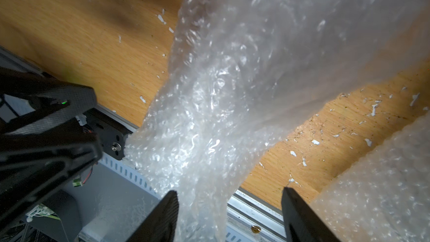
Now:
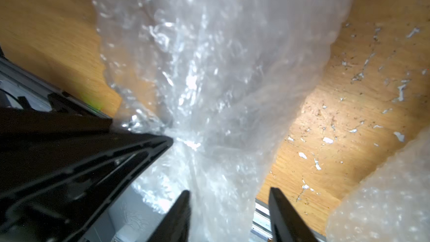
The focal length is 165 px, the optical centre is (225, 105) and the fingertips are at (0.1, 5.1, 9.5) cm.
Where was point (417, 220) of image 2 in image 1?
[378, 203]
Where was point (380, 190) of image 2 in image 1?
[353, 182]
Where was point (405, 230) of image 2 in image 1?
[370, 210]
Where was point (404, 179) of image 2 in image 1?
[372, 173]
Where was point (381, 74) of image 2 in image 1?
[362, 94]
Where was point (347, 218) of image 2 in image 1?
[326, 204]
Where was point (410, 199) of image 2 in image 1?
[375, 187]
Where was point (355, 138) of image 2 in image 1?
[336, 142]
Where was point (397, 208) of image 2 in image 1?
[365, 194]
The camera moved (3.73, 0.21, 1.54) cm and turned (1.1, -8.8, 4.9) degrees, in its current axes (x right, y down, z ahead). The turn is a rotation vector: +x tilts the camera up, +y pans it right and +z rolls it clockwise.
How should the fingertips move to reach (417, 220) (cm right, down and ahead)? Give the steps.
In image 1: (378, 203)
Lens distortion: small
Without the rotation = (378, 203) rotated by (-1.1, 8.8, -4.9) degrees = (446, 209)
Parallax in x = 446 - 417 = 29 px
Pixels from centre = 446 - 225 = 221 px
Depth = (focal length * move right - pixels from centre * move ahead) / parallax = (165 * 3.73 - 221 * 1.54) / 29 = (615.45 - 340.34) / 29 = 275.11 / 29 = 9.5 cm
Right of the camera: about 11.0 cm
Down from the camera: about 6.2 cm
Offset = (right, down, depth) - fingertips = (11.0, 6.2, 9.5) - (0.1, 5.1, 9.5) = (10.9, 1.1, 0.0) cm
Between the fingers? no
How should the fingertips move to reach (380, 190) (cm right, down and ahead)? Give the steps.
In image 1: (353, 182)
Lens distortion: small
Without the rotation = (353, 182) rotated by (-1.1, 8.8, -4.9) degrees = (409, 184)
Parallax in x = 409 - 380 = 29 px
Pixels from centre = 409 - 225 = 184 px
Depth = (focal length * move right - pixels from centre * move ahead) / parallax = (165 * 3.73 - 184 * 1.54) / 29 = (615.45 - 283.36) / 29 = 332.09 / 29 = 11.5 cm
Right of the camera: about 10.8 cm
Down from the camera: about 5.5 cm
Offset = (right, down, depth) - fingertips = (10.8, 5.5, 11.5) - (0.1, 5.1, 9.5) = (10.7, 0.4, 2.0) cm
Between the fingers? no
